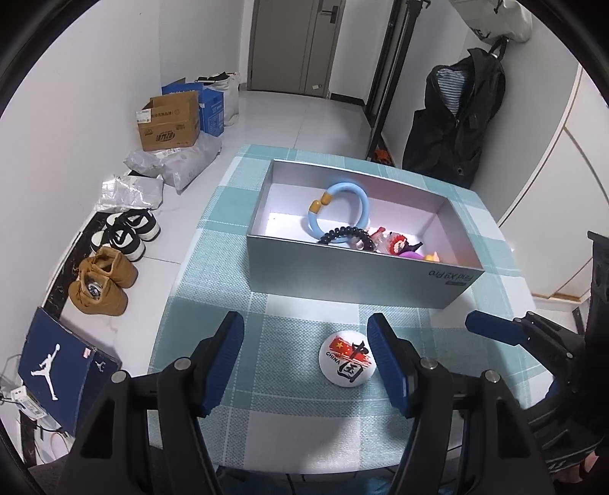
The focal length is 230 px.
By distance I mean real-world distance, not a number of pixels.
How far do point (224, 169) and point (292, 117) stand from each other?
2.892ft

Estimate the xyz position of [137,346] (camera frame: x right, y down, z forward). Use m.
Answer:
(-0.457, 0.238, 0.494)

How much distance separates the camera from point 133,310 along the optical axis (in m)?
0.551

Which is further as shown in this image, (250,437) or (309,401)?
(309,401)

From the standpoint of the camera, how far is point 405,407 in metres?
0.064

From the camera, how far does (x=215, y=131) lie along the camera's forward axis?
1.144 m

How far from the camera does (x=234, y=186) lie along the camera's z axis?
0.260 meters

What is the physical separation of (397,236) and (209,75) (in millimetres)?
1896

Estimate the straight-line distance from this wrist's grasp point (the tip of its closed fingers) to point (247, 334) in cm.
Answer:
5.4

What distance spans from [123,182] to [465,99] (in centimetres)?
114.8

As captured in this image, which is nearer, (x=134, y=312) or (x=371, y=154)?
(x=134, y=312)

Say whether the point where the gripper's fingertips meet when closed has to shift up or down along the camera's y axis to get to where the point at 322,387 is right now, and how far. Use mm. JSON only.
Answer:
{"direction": "down", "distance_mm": 53}

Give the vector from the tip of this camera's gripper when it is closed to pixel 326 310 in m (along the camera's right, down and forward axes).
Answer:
(0.018, 0.005, 0.052)

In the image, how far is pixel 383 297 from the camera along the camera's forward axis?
0.591ft

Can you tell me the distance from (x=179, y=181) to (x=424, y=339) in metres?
0.969

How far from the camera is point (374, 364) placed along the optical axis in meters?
0.152

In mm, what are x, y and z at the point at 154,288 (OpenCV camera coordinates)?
(-456, 85, 609)

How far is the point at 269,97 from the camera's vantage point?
5.994 ft

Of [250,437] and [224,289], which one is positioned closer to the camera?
[250,437]

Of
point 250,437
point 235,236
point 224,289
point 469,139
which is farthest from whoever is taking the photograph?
point 469,139

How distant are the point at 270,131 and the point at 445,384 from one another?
61.01 inches

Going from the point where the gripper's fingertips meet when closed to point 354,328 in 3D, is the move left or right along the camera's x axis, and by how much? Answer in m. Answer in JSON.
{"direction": "right", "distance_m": 0.040}

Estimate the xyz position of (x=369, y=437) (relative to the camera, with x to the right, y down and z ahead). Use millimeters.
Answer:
(45, 122, 122)

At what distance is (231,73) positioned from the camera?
1.102m

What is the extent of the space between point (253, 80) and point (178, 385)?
270.0 cm

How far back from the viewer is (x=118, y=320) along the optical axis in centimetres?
52.0

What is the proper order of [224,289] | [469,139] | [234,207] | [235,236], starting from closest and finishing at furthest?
1. [224,289]
2. [235,236]
3. [234,207]
4. [469,139]
